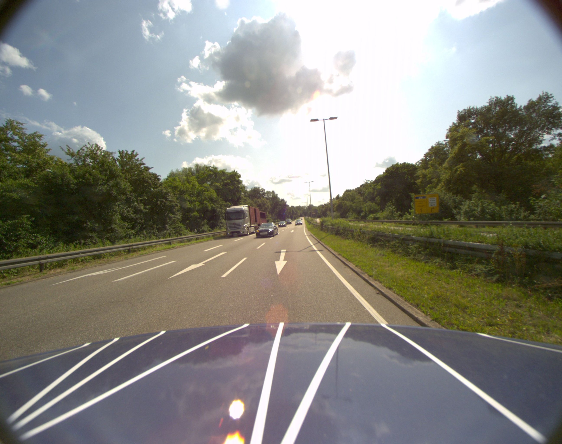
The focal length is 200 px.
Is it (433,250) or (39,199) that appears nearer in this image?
(433,250)

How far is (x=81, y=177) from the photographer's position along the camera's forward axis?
12.4 meters

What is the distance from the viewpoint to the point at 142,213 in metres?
18.1

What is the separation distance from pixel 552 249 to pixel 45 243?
58.3ft

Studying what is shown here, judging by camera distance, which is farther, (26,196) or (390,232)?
(26,196)

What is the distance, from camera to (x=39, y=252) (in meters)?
9.70

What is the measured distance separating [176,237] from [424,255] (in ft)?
61.1

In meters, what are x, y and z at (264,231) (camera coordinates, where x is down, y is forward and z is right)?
(0.71, 19.33, -1.68)

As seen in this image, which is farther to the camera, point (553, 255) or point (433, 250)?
point (433, 250)

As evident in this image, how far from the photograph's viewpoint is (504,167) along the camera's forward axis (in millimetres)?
24285

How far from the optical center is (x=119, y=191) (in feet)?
46.0

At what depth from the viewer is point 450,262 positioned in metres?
4.75

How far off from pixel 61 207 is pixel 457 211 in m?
33.4

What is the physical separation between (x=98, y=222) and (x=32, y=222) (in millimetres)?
3624

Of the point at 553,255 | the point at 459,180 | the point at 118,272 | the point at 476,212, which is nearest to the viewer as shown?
the point at 553,255

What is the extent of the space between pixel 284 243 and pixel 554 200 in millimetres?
19251

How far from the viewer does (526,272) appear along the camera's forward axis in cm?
323

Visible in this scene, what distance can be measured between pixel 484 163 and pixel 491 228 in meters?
18.6

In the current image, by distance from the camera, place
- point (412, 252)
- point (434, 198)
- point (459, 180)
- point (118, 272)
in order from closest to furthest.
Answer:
point (412, 252), point (118, 272), point (434, 198), point (459, 180)

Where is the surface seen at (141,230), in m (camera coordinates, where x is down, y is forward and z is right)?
(0.51, 16.98, -12.07)

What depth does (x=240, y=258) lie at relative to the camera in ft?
30.8

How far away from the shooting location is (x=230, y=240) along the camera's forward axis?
20.2 m

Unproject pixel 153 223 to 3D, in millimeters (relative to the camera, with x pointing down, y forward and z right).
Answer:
(-27, 19109, -12453)
